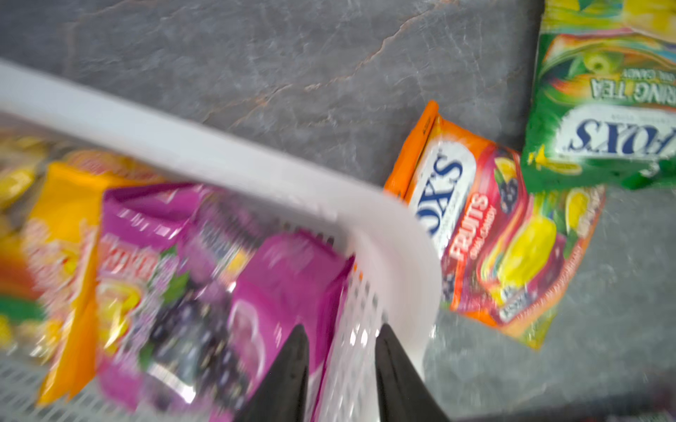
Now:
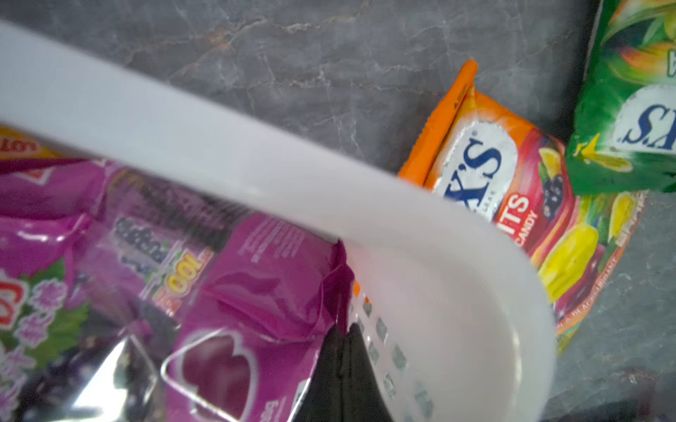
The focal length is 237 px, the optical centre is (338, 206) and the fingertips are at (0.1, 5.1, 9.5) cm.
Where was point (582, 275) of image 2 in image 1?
[547, 261]
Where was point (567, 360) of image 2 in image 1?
[559, 346]
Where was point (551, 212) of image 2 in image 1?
[508, 207]
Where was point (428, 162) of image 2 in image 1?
[409, 174]
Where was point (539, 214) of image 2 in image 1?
[498, 208]
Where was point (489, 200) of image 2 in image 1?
[456, 199]
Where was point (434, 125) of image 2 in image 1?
[409, 146]
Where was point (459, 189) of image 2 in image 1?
[432, 192]
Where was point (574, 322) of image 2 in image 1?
[550, 303]
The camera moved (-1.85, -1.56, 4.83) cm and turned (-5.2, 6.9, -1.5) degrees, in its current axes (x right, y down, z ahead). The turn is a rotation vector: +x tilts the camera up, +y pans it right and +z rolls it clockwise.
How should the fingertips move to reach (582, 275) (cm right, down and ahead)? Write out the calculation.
Match in image 1: (547, 261)
Lens distortion: small
With the camera's turn undone = (547, 261) rotated by (5.2, -6.9, 1.5) degrees = (497, 239)
Disparity in x = 497 - 582 = -85 px
Pixels from centre = 497 - 338 = 159 px
Depth = (focal length * move right - pixels from centre * move ahead) / disparity = (237 * (-1.85) - 159 * 4.83) / (-85) = (-438.45 - 767.97) / (-85) = -1206.42 / (-85) = 14.2 cm
Right of the camera ≈ 14.6 cm
Down from the camera ≈ 3.9 cm
Offset = (right, down, depth) - fingertips = (14.6, 3.9, 14.2) - (0.1, 5.1, 9.5) = (14.5, -1.2, 4.7) cm
If I closed now, would that point be between the fingertips? no
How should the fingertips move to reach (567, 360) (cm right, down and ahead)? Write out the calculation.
Match in image 1: (559, 346)
Lens distortion: small
With the camera's turn undone = (559, 346) rotated by (5.2, -6.9, 1.5) degrees = (500, 312)
Disparity in x = 500 - 567 = -67 px
Pixels from centre = 500 - 338 = 162 px
Depth = (focal length * move right - pixels from centre * move ahead) / disparity = (237 * (-1.85) - 162 * 4.83) / (-67) = (-438.45 - 782.46) / (-67) = -1220.91 / (-67) = 18.2 cm
Right of the camera ≈ 17.6 cm
Down from the camera ≈ 11.1 cm
Offset = (right, down, depth) - fingertips = (17.6, 11.1, 18.2) - (0.1, 5.1, 9.5) = (17.5, 6.0, 8.7) cm
If I closed now, would that point be between the fingertips? no
